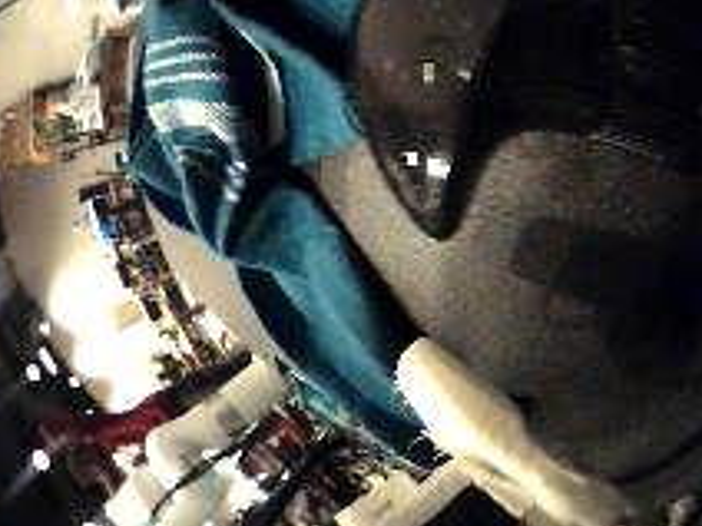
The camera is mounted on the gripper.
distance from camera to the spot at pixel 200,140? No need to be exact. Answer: about 0.09 metres
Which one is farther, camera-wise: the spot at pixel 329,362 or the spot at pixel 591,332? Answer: the spot at pixel 329,362
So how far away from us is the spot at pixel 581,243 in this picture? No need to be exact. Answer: about 0.07 metres
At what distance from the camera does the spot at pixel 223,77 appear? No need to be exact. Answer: about 0.08 metres
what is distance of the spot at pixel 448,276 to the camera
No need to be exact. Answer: about 0.11 metres
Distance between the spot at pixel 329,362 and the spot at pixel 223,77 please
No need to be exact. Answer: about 0.17 metres
